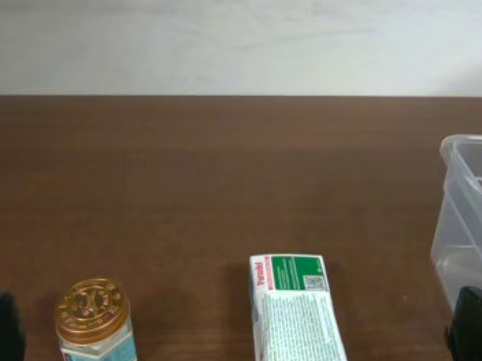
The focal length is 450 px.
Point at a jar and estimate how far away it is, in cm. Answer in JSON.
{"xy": [92, 319], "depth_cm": 23.9}
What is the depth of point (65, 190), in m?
0.429
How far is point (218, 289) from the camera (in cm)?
32.3
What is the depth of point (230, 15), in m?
0.578
